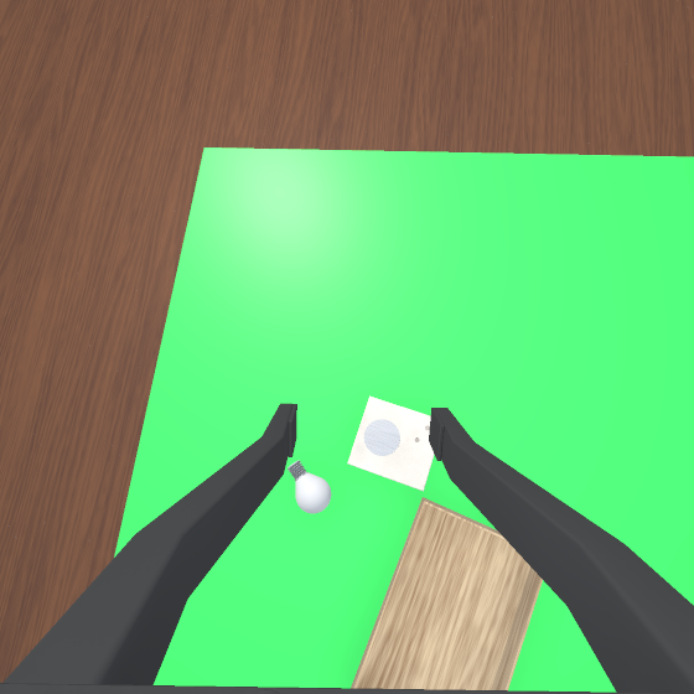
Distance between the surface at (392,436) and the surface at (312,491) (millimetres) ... 83 millimetres
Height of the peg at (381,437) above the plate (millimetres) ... 6 millimetres
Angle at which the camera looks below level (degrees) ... 75 degrees
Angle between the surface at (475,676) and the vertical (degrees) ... 90 degrees
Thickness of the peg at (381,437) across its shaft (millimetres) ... 32 millimetres
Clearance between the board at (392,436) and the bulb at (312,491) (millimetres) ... 25 millimetres
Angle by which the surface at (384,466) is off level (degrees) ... 0 degrees
